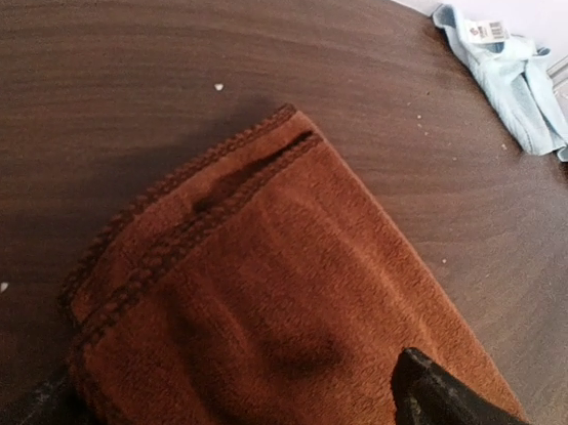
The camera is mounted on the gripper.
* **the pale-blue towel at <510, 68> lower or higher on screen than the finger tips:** higher
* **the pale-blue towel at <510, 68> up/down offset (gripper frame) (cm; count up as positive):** 9.5
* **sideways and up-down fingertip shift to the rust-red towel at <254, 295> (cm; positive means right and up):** (0.1, 0.7)
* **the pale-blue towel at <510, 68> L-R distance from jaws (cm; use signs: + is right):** 30.1
